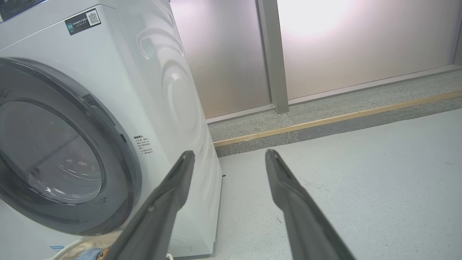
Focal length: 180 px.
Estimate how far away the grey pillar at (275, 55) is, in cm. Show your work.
Real size: about 11.6 cm
Endpoints: (265, 57), (283, 54)
Size in the image = sqrt((283 - 265)^2 + (57 - 54)^2) = 18 px
Depth = focal length * real size / size in the image = 180 * 11.6 / 18 = 116.0 cm
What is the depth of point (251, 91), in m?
1.375
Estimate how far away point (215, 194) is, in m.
0.773
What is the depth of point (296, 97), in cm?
137.6
